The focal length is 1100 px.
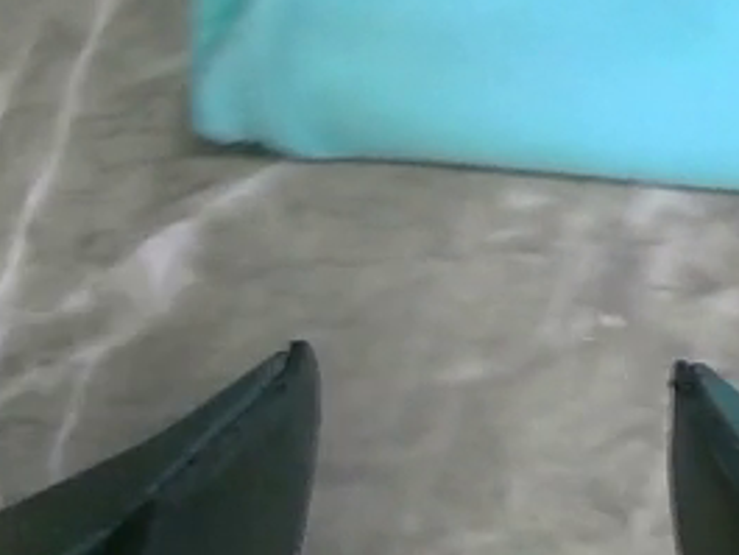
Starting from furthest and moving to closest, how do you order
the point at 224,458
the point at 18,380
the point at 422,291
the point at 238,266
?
1. the point at 422,291
2. the point at 238,266
3. the point at 18,380
4. the point at 224,458

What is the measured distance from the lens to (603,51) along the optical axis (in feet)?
0.90

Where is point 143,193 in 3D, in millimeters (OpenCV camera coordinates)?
(-44, -17, 227)

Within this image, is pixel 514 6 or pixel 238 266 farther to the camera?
pixel 514 6

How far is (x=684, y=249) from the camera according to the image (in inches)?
11.81

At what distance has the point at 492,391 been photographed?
0.883 feet

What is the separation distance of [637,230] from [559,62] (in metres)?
0.05

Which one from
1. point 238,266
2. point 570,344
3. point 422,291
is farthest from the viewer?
point 570,344

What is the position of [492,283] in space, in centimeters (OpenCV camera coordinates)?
(3.1, 0.1, 26.9)

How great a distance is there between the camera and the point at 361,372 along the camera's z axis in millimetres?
251

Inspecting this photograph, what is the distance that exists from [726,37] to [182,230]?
0.16 meters

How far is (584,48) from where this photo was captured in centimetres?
27.1

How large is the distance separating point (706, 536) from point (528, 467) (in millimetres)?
159

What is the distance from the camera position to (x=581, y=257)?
11.10 inches

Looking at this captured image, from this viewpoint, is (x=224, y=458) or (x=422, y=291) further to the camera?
(x=422, y=291)

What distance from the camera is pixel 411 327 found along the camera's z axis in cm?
25.8

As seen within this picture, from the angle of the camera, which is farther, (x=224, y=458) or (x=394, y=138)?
(x=394, y=138)

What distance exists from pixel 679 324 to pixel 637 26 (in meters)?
0.08

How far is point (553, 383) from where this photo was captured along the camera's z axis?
0.28m

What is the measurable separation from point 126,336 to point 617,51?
5.54 inches

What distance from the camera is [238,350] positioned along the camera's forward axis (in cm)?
23.7

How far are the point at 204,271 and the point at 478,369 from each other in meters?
0.07

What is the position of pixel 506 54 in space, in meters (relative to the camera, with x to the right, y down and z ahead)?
(0.033, -0.053, 0.258)
